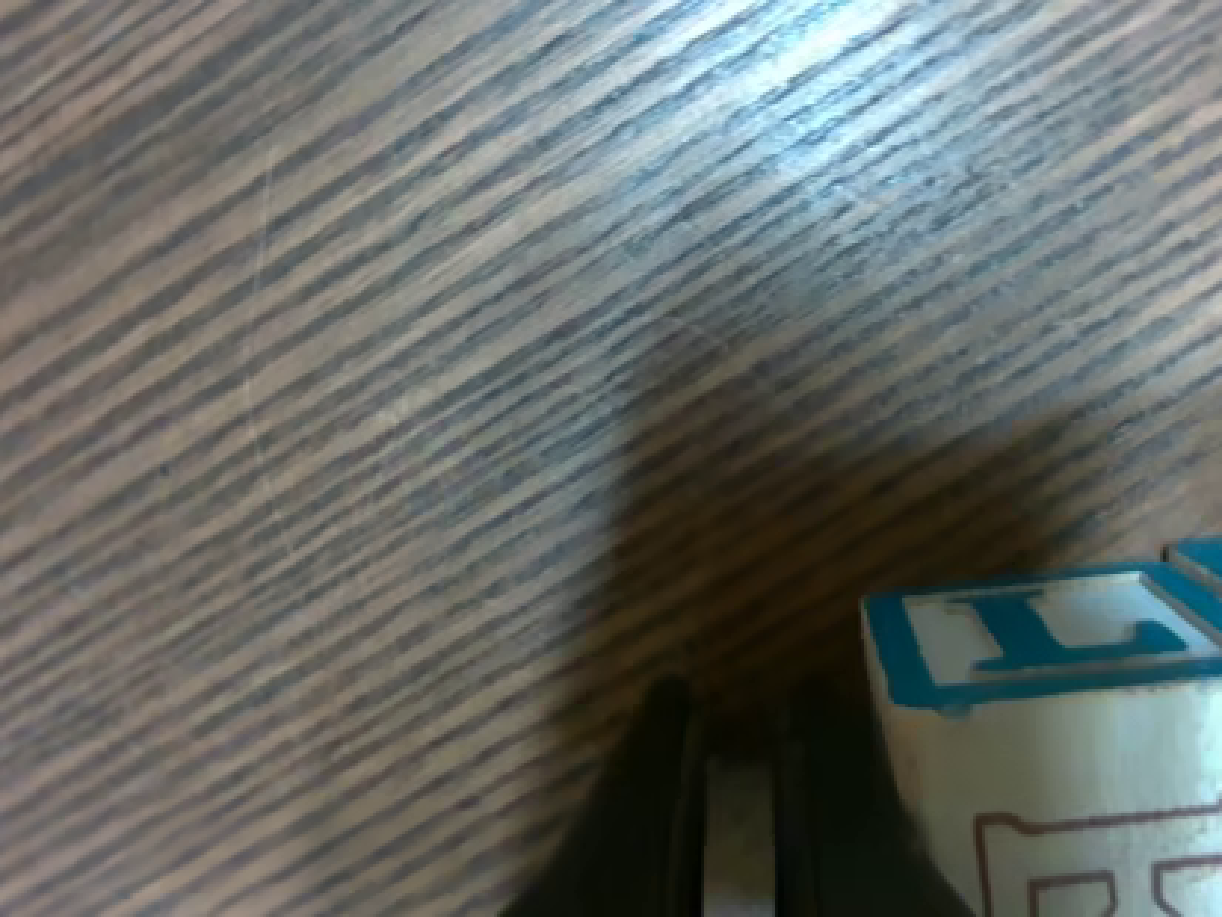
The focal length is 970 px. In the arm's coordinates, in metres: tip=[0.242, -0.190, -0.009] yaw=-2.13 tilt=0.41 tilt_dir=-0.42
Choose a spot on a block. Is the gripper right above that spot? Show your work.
Block: at (1099, 711)
Going straight down, the gripper lands at: (723, 717)
Offset right in the image: about 0.028 m
Offset up in the image: about 0.012 m
Image right, in the arm's axes = (cos(yaw), sin(yaw)) = (cos(-2.13), sin(-2.13)) = (-0.531, -0.848)
Image up, in the arm's axes = (-sin(yaw), cos(yaw)) = (0.848, -0.531)
Move = offset right * image right + offset up * image up = 0.028 * (-0.531, -0.848) + 0.012 * (0.848, -0.531) = (-0.005, -0.030) m
Target = tip + move = (0.242, -0.190) + (-0.005, -0.030) = (0.237, -0.220) m
Distance to move = sqrt((-0.005)^2 + (-0.030)^2) = 0.030 m
Lined up (within 0.02 m)? 0.030 >= 0.02, so no
